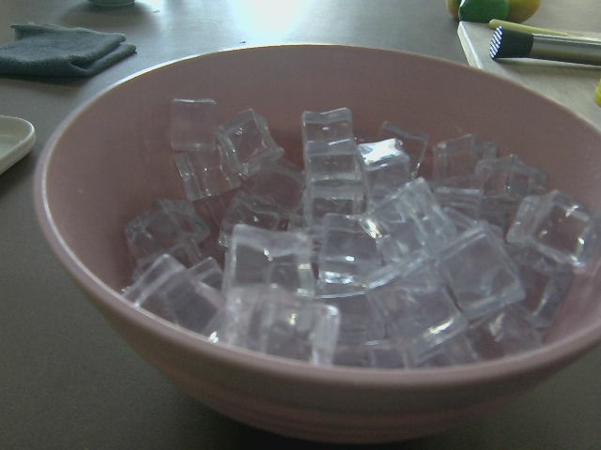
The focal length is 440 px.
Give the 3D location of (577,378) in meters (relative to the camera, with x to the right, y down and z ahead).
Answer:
(0.121, 0.066, 0.190)

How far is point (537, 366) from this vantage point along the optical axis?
0.086 meters

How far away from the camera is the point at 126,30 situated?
21.78 inches

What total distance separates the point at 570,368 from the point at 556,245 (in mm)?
76

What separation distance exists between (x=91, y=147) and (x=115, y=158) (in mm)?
14

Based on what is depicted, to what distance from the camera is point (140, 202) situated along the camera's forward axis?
0.624 ft

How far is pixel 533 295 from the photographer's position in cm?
15.3

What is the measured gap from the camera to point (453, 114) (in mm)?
213

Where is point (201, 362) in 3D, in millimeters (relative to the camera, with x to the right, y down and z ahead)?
(-20, 27, 88)

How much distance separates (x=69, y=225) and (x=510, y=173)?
0.548ft

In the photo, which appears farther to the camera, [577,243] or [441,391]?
[577,243]

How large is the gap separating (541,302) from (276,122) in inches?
6.09

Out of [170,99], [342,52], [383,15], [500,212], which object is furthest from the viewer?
[383,15]

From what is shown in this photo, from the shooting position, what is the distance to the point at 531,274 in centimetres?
15.5

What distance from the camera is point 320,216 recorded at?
17.9 centimetres

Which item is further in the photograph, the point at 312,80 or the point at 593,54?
the point at 593,54

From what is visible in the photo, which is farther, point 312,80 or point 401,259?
point 312,80

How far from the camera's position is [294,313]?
11.1 cm

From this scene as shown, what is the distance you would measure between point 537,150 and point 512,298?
0.085 metres

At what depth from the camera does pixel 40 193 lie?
121mm

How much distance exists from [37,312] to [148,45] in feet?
1.313

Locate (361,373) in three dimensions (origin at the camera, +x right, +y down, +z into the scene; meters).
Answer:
(0.011, 0.027, 0.082)

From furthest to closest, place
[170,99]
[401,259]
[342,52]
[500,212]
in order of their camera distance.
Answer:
[342,52] > [170,99] > [500,212] > [401,259]
